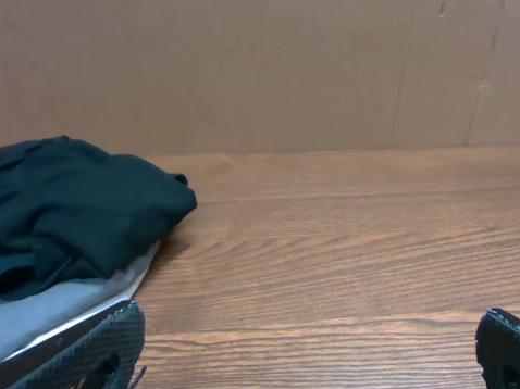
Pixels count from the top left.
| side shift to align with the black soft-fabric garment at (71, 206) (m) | 0.189 left |
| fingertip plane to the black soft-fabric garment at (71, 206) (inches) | 6.7 |
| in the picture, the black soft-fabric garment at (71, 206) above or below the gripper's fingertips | above |
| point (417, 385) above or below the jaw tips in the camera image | below |
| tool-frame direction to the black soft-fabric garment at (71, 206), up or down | down |
